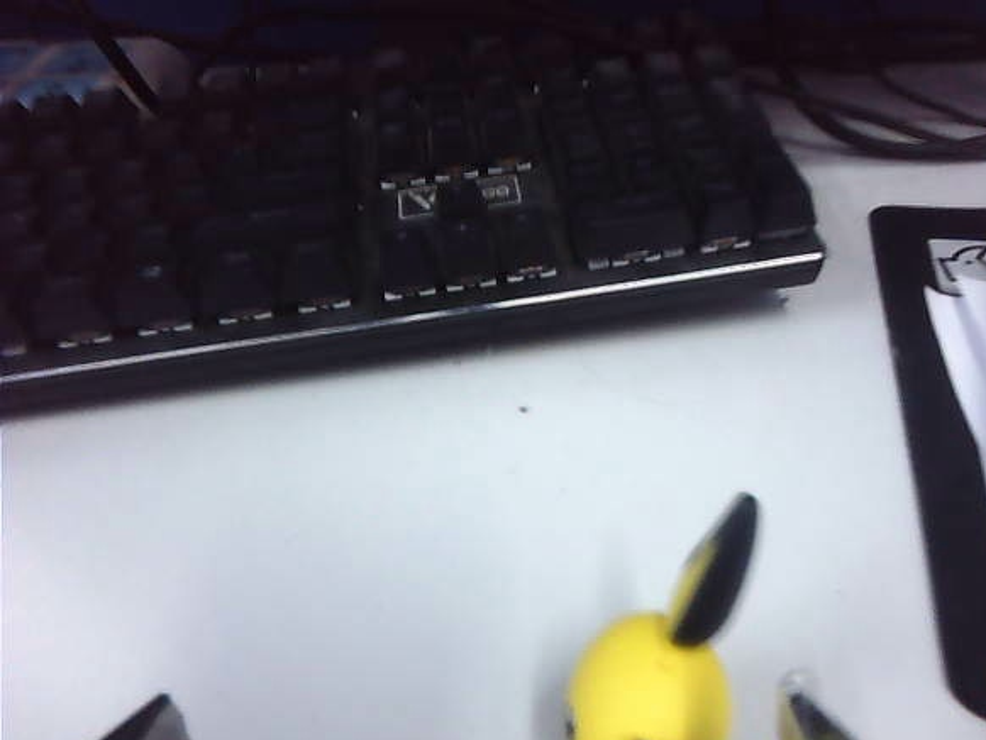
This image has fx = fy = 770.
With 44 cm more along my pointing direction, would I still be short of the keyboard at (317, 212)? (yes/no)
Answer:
No
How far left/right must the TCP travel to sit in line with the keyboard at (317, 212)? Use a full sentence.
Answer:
Measured left/right from the fingertips, the keyboard at (317, 212) sits 2.8 in left.
